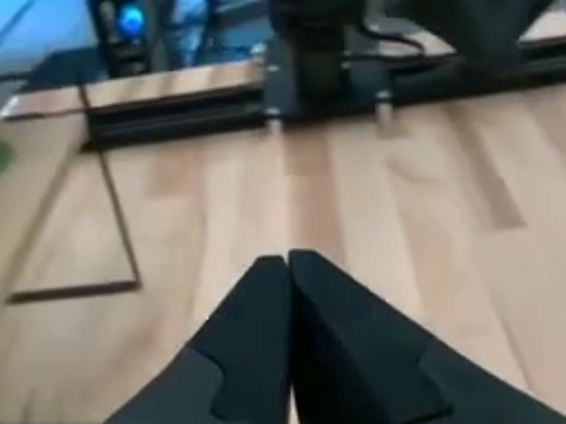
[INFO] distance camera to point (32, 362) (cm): 49.0
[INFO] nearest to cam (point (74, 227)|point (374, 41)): point (74, 227)
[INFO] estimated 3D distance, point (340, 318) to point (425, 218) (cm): 49.5
